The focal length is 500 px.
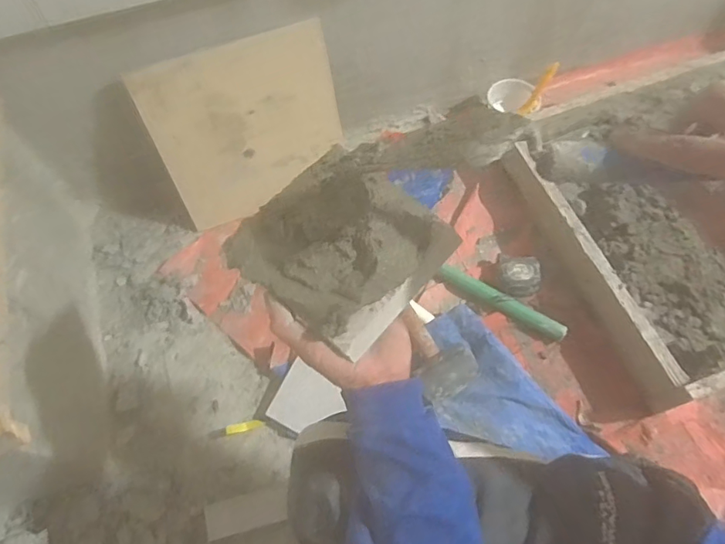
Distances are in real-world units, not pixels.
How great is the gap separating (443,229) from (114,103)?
0.567 metres

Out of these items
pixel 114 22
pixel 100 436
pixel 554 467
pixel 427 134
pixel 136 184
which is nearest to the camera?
pixel 427 134

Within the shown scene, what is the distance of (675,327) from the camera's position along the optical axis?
0.782 m

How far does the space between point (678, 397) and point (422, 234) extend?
1.652 feet

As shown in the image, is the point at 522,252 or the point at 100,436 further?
the point at 522,252

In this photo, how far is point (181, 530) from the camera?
718mm

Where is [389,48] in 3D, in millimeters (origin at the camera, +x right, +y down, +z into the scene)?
(45, -370, 836)

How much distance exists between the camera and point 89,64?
0.688 metres

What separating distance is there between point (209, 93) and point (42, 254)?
343 mm

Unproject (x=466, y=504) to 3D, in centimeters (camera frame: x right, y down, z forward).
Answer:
(8.0, 17.8, 38.6)

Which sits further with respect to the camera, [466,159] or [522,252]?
[522,252]

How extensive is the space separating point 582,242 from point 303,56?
20.33 inches

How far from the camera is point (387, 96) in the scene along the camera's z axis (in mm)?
928

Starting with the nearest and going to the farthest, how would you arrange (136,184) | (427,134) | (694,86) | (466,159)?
(466,159) < (427,134) < (136,184) < (694,86)

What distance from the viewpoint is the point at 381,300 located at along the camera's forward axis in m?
0.407

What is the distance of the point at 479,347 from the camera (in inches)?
30.35

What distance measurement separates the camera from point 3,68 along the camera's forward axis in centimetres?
64.8

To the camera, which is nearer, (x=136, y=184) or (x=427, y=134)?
(x=427, y=134)

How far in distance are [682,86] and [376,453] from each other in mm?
1006

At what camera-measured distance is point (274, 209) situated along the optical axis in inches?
16.22

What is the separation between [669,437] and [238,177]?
2.622 feet

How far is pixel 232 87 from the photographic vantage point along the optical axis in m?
0.773

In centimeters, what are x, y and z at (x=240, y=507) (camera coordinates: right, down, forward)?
(-17.6, 33.9, 72.6)
